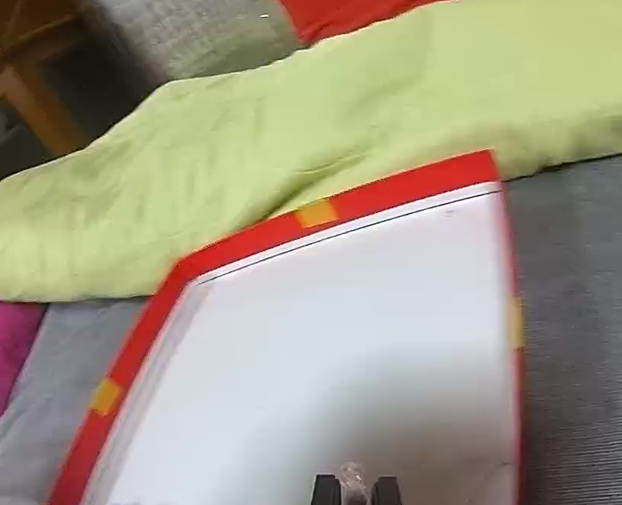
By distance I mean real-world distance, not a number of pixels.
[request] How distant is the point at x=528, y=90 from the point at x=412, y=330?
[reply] 174 mm.
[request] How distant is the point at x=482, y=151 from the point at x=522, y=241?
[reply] 69 mm.
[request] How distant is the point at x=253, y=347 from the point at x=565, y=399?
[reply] 182 mm.
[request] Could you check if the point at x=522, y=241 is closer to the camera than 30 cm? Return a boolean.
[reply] True
